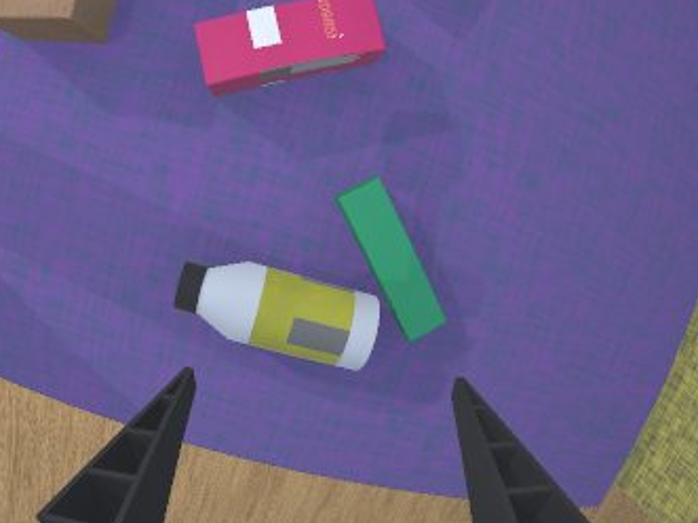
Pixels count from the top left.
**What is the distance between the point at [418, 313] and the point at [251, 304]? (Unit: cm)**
10.3 cm

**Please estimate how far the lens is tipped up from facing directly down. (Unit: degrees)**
14 deg

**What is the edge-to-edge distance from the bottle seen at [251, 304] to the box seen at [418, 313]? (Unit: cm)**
0.6 cm

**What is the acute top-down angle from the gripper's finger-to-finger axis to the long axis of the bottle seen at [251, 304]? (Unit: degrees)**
15 deg

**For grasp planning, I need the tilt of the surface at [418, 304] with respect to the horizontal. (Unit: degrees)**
0 deg

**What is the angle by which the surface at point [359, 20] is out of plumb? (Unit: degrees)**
90 deg

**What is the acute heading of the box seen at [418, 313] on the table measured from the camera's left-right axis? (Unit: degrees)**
63 deg

